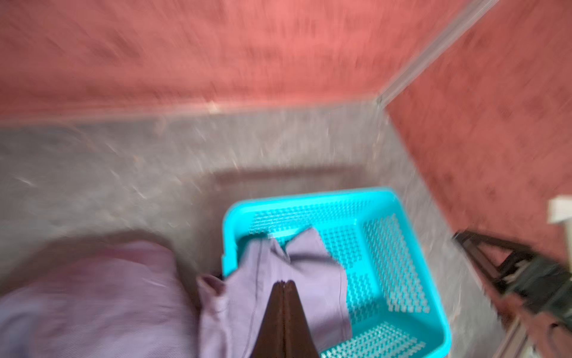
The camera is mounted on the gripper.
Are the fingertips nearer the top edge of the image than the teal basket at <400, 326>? yes
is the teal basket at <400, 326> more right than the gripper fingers yes
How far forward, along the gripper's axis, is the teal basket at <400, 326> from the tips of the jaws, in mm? 156
